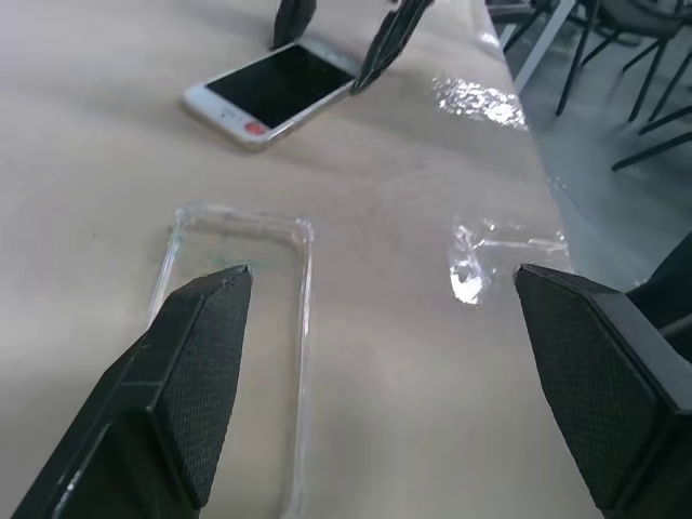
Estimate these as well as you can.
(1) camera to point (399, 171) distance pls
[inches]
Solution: It's 9.2 in away.
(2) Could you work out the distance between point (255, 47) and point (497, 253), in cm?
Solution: It comes to 20.4 cm.
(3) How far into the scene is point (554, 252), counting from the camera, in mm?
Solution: 219 mm, roughly.
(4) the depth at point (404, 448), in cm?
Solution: Estimated at 14.0 cm.
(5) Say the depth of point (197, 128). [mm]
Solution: The depth is 219 mm.
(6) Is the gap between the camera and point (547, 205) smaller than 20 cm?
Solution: no
